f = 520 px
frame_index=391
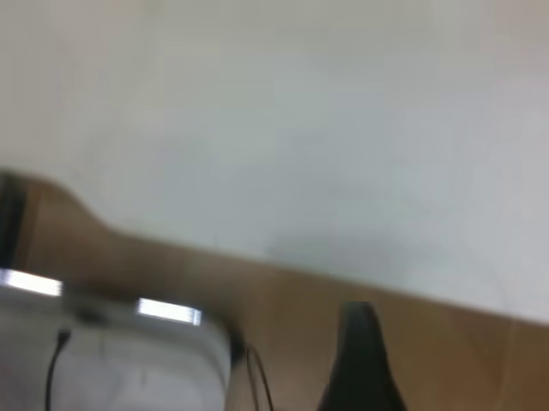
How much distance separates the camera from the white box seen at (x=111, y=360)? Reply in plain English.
Along the camera's viewing axis, the white box seen at (x=111, y=360) is 36.2 cm out.

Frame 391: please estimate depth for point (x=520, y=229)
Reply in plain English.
Looking through the camera, point (x=520, y=229) is about 38.0 cm away.

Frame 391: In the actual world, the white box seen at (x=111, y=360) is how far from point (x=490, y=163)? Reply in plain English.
In the real scene, the white box seen at (x=111, y=360) and point (x=490, y=163) are separated by 30.2 cm, point to point.

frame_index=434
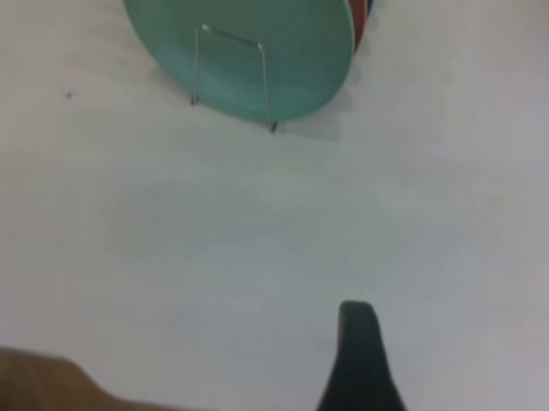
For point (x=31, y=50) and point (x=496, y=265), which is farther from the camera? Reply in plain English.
Looking at point (x=31, y=50) and point (x=496, y=265), the one further back is point (x=31, y=50).

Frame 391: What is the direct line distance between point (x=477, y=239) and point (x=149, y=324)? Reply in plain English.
distance from point (x=477, y=239) to point (x=149, y=324) is roughly 24.1 cm

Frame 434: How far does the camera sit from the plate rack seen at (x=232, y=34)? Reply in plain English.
Judging by eye, the plate rack seen at (x=232, y=34) is 47.8 cm from the camera.

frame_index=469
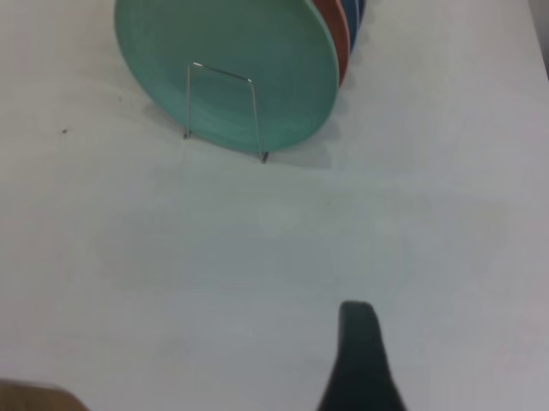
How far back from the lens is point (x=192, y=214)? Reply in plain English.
In this image, the depth of point (x=192, y=214) is roughly 48.6 cm.

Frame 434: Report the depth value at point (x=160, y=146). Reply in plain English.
The camera depth at point (x=160, y=146) is 49.3 cm.

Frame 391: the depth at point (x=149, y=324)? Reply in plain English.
The distance between the camera and point (x=149, y=324) comes out to 36.4 cm.

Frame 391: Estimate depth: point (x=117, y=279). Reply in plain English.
Along the camera's viewing axis, point (x=117, y=279) is 36.5 cm out.

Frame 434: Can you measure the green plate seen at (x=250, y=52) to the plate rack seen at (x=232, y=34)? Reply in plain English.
As the crow flies, the green plate seen at (x=250, y=52) to the plate rack seen at (x=232, y=34) is 2.3 cm.

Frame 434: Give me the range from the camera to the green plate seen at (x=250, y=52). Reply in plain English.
The green plate seen at (x=250, y=52) lies at roughly 48.6 cm from the camera.

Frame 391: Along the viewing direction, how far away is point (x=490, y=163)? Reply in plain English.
The depth of point (x=490, y=163) is 38.0 cm.

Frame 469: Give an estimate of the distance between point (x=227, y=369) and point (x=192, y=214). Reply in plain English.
The actual distance between point (x=227, y=369) and point (x=192, y=214) is close to 14.7 cm.

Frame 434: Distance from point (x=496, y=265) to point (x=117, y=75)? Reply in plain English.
The segment joining point (x=117, y=75) and point (x=496, y=265) has a length of 40.0 cm.

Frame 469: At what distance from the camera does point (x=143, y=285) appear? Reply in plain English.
Seen from the camera, point (x=143, y=285) lies at a depth of 44.7 cm.

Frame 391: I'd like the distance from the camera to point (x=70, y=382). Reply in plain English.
The camera depth at point (x=70, y=382) is 36.0 cm.

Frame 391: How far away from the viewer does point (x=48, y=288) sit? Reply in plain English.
Judging by eye, point (x=48, y=288) is 36.2 cm from the camera.

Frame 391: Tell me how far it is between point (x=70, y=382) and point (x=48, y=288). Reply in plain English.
The estimated distance from point (x=48, y=288) to point (x=70, y=382) is 6.6 cm.

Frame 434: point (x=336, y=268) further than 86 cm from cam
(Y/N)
N

